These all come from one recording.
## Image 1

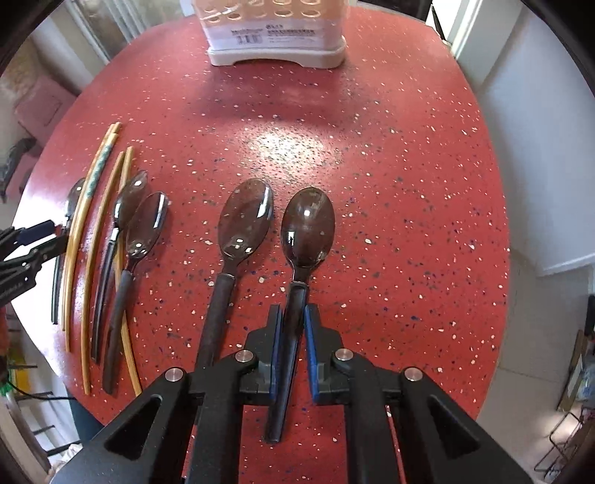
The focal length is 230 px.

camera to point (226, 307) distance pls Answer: 12.0 cm
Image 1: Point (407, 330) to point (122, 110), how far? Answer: 36.1 cm
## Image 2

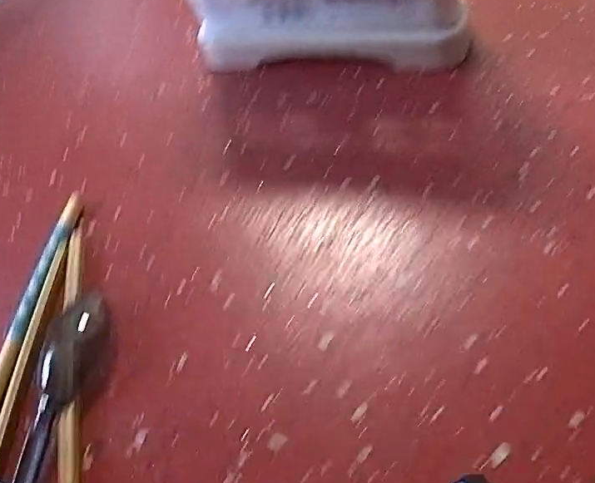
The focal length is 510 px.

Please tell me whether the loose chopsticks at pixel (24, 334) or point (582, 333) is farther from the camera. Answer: The loose chopsticks at pixel (24, 334)
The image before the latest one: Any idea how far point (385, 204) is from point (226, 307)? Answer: 11.5 cm
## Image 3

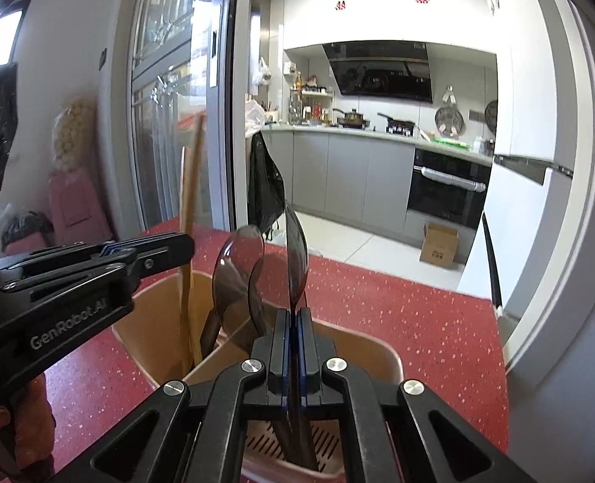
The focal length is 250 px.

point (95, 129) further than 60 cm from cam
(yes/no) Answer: Yes
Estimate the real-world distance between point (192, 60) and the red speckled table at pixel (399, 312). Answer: 72.4 cm
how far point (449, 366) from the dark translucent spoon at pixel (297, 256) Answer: 25.1 cm
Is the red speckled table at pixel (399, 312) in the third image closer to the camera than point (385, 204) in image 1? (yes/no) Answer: No
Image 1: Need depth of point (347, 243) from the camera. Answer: 13.2 cm
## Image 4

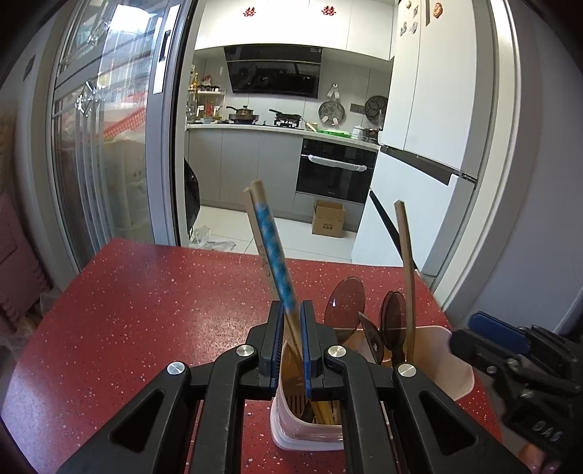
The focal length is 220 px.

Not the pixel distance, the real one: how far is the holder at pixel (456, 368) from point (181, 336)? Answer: 32.5 cm
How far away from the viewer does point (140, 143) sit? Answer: 47.8 cm
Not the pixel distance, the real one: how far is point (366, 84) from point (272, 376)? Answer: 237.0 cm
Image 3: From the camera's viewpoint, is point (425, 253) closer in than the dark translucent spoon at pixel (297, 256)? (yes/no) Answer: No
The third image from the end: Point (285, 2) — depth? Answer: 25.0 cm
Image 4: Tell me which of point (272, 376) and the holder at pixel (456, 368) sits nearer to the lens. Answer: Point (272, 376)
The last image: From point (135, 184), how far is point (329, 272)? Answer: 61.7 cm
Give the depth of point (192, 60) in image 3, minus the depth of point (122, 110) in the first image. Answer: 30.3 cm
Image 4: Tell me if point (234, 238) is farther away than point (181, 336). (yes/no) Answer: Yes
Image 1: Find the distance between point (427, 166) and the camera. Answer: 14.1 cm
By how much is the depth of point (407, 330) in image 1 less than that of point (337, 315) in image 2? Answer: 6.5 cm
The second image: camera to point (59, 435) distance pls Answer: 16.9 cm
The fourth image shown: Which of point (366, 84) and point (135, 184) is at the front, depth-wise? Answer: Point (135, 184)
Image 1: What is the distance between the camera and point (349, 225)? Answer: 13.5 cm
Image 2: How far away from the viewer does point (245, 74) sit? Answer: 29.0 cm
